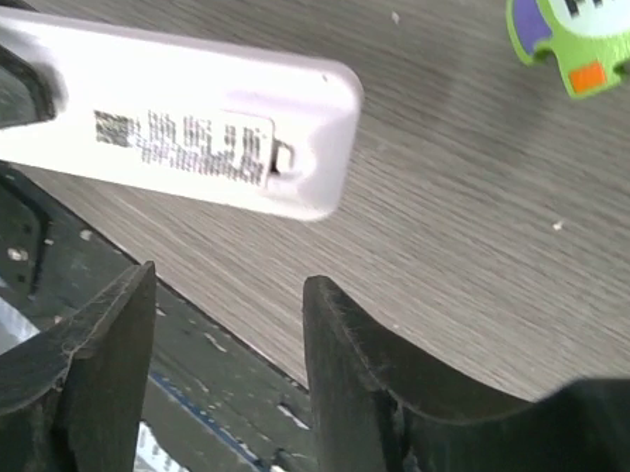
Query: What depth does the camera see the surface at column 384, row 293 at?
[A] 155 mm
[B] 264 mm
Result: [B]
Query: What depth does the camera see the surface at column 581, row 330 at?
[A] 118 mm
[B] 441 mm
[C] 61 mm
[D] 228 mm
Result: [D]
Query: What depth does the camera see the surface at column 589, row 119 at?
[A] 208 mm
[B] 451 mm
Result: [A]
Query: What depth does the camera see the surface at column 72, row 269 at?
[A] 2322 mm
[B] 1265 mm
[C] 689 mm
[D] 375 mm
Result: [D]
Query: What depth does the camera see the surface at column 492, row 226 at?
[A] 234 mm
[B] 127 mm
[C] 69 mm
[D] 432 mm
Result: [A]
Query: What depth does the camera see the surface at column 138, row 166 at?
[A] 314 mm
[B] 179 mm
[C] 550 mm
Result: [B]
